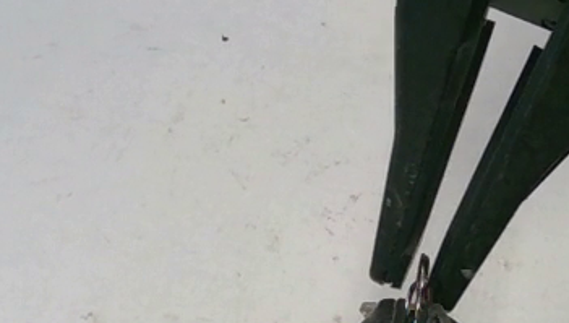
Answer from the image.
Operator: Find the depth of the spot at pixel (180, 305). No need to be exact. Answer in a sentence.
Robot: The camera sees the spot at pixel (180, 305) at a depth of 19 inches.
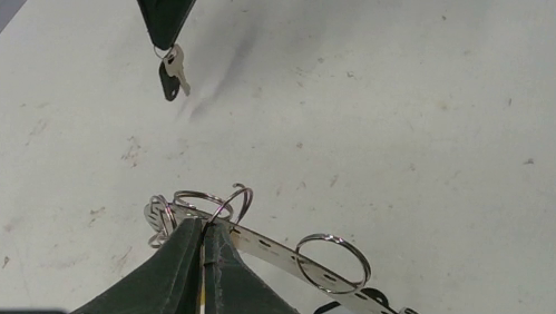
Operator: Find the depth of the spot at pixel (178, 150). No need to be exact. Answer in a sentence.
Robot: The camera sees the spot at pixel (178, 150) at a depth of 17 inches.
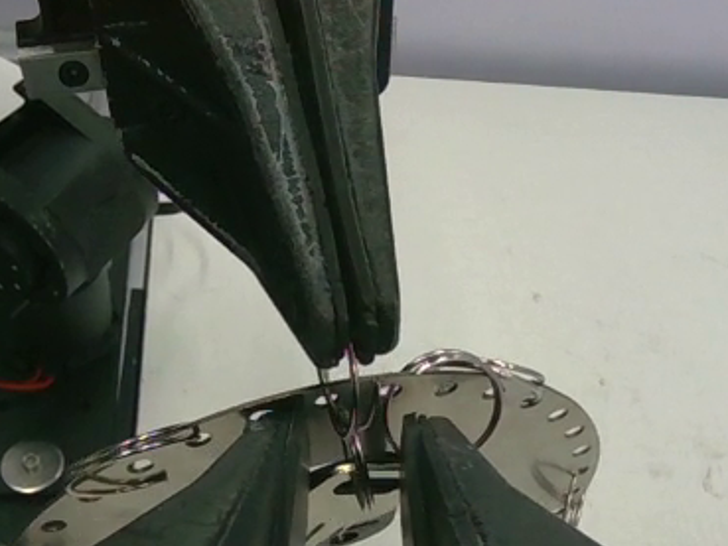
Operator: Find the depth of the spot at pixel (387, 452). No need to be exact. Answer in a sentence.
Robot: The camera sees the spot at pixel (387, 452) at a depth of 5 inches.
